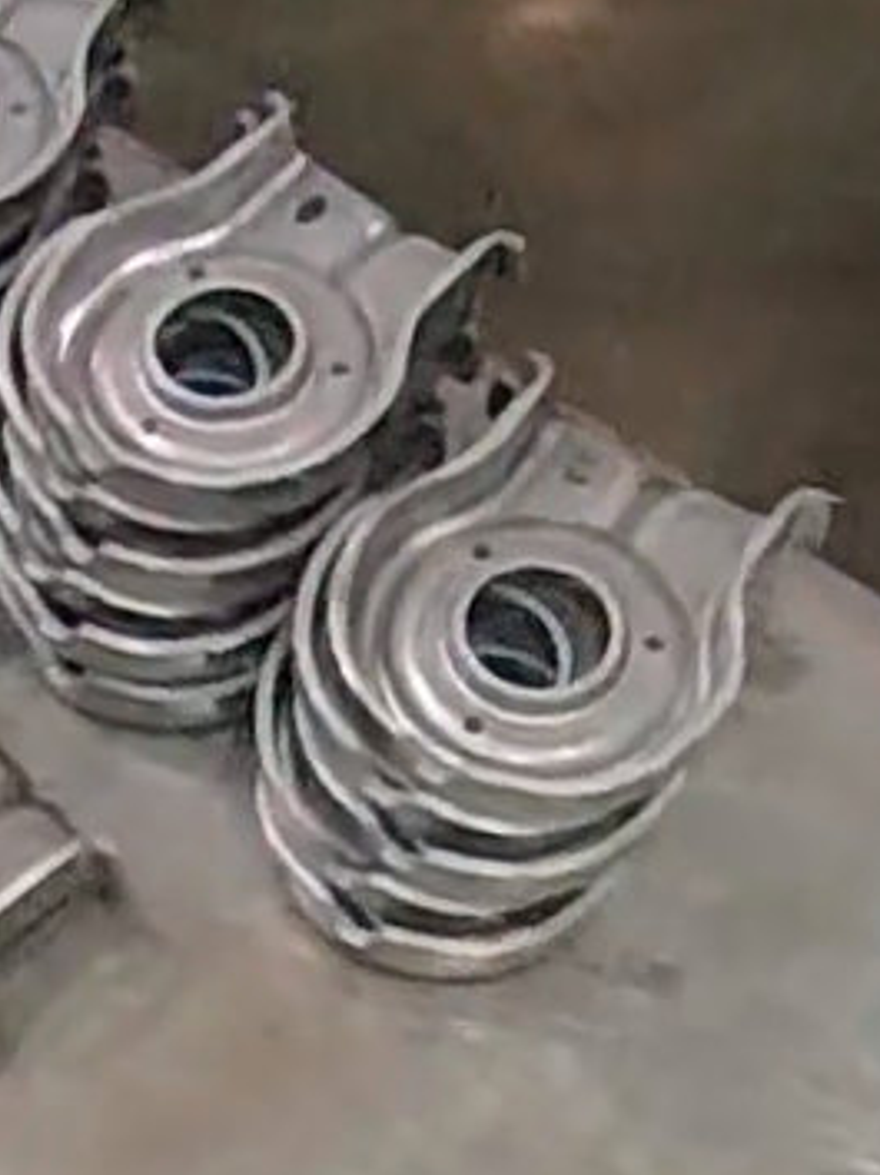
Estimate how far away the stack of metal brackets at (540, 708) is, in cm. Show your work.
Endpoints: (623, 446), (353, 959)
True size: about 15.8 cm
Size in pixels = sqrt((623 - 353)^2 + (959 - 446)^2) = 580 px
Focal length: about 2110 px
Distance from the camera = focal length * true size / size in pixels = 2110 * 15.8 / 580 = 57.5 cm
